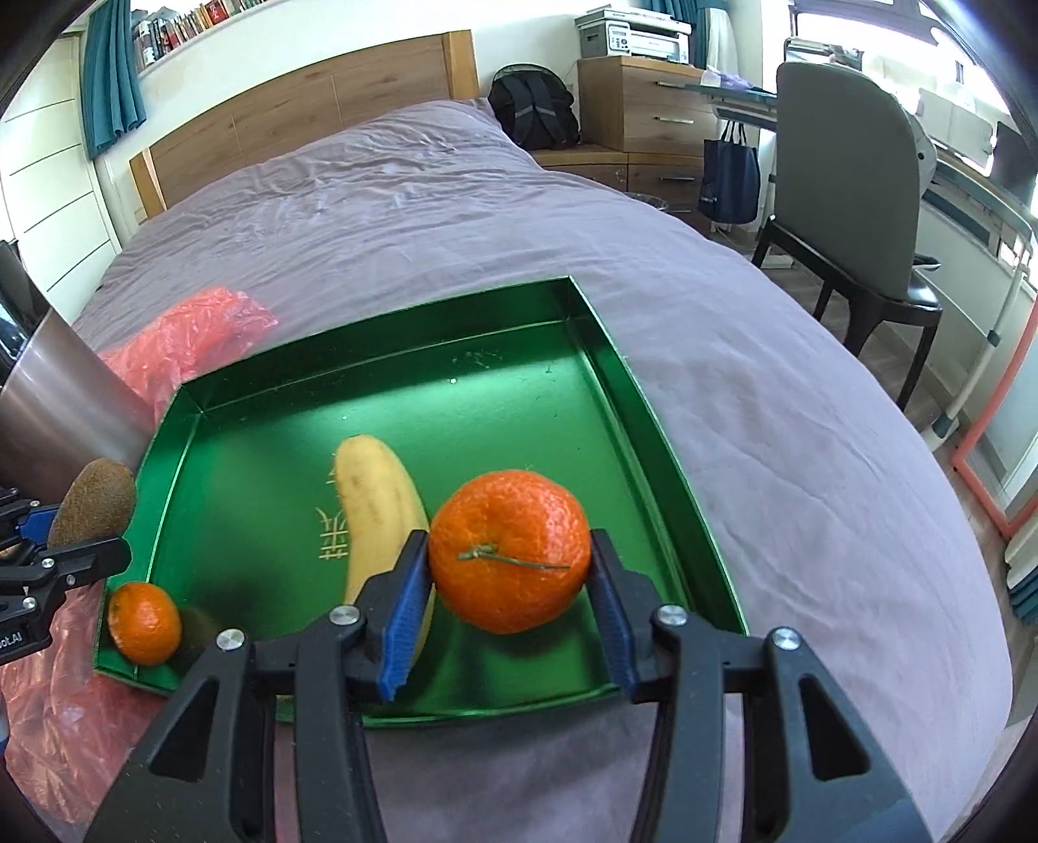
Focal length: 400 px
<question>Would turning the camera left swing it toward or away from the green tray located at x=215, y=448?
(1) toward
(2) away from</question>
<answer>1</answer>
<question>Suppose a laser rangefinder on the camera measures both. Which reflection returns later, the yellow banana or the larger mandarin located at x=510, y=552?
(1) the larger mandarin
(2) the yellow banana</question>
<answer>2</answer>
